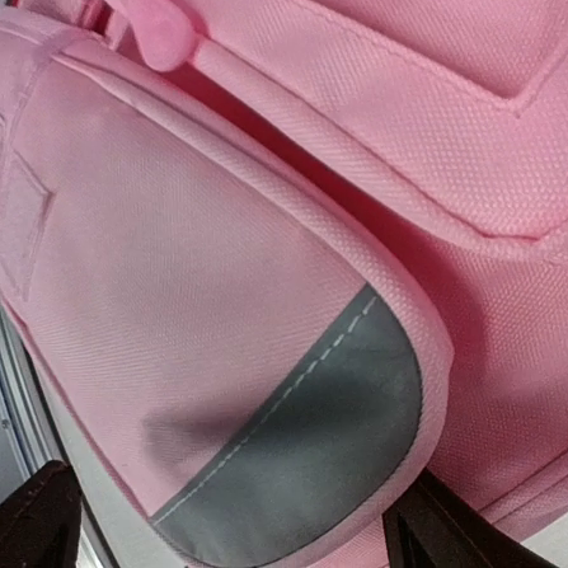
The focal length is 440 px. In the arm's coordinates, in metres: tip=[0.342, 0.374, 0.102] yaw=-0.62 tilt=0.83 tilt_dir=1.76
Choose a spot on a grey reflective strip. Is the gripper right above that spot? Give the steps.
Grey reflective strip: at (333, 433)
Where the gripper would land: (244, 482)
Gap right in the image ≈ 0.023 m
Gap up in the image ≈ 0.018 m
Image right, in the arm's axes = (cos(yaw), sin(yaw)) = (cos(-0.62), sin(-0.62)) = (0.814, -0.581)
Image up, in the arm's axes = (-sin(yaw), cos(yaw)) = (0.581, 0.814)
Move = gap right * image right + gap up * image up = 0.023 * (0.814, -0.581) + 0.018 * (0.581, 0.814) = (0.029, 0.001) m
New position = tip + move = (0.342, 0.374) + (0.029, 0.001) = (0.371, 0.375) m
Length of the move = sqrt(0.029^2 + 0.001^2) = 0.029 m
Lined up (within 0.02 m)? 0.029 >= 0.02, so no
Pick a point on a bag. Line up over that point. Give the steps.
Bag: at (220, 168)
Where the gripper would land: (244, 482)
Gap right in the image ≈ 0.004 m
Gap up in the image ≈ 0.070 m
Image right, in the arm's axes = (cos(yaw), sin(yaw)) = (cos(-0.62), sin(-0.62)) = (0.814, -0.581)
Image up, in the arm's axes = (-sin(yaw), cos(yaw)) = (0.581, 0.814)
Move = gap right * image right + gap up * image up = 0.004 * (0.814, -0.581) + 0.070 * (0.581, 0.814) = (0.044, 0.055) m
New position = tip + move = (0.342, 0.374) + (0.044, 0.055) = (0.386, 0.429) m
Length of the move = sqrt(0.044^2 + 0.055^2) = 0.070 m
Already lined up (within 0.02 m)? 0.070 >= 0.02, so no
